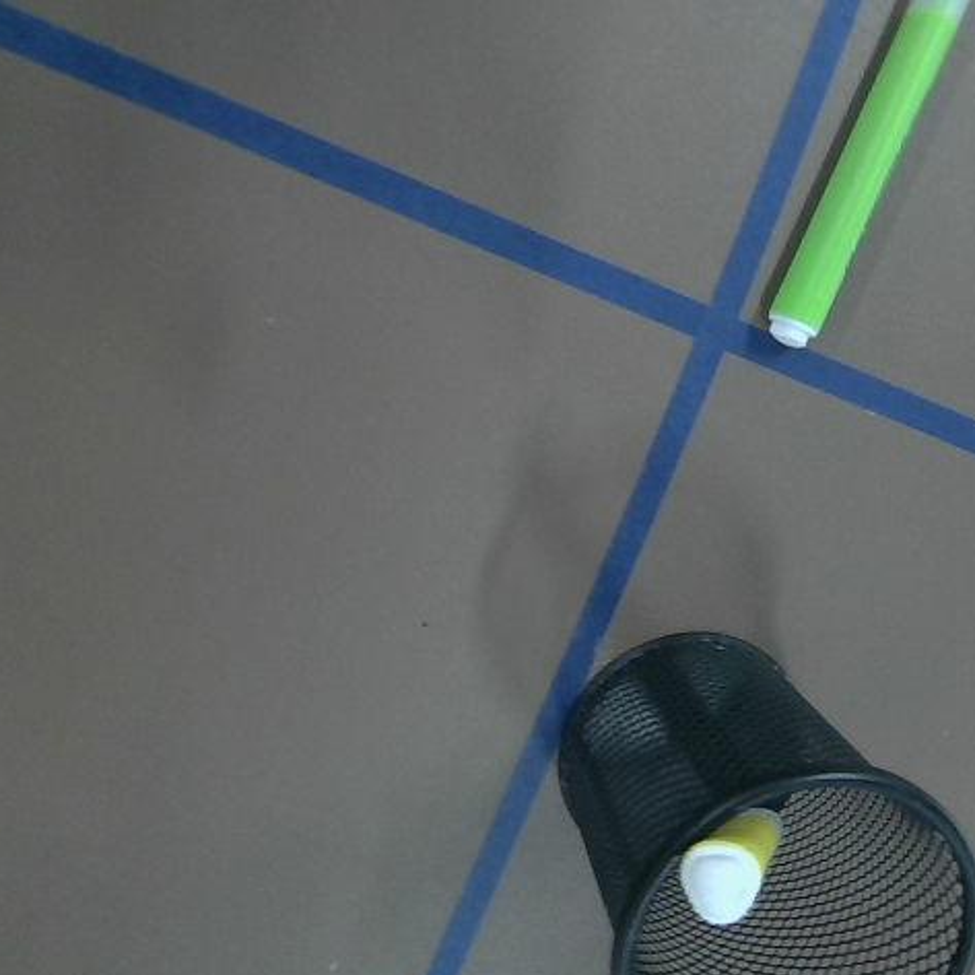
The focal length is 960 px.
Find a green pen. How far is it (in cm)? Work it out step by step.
Location: (920, 60)
Opposite edges: (841, 156), (886, 177)
Apparent size = sqrt((886 - 841)^2 + (177 - 156)^2) = 50 px
True size ≈ 1.4 cm
Depth = focal length * true size / apparent size = 960 * 1.4 / 50 = 26.9 cm
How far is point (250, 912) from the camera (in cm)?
29.4
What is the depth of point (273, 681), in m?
0.280
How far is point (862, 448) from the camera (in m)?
0.302
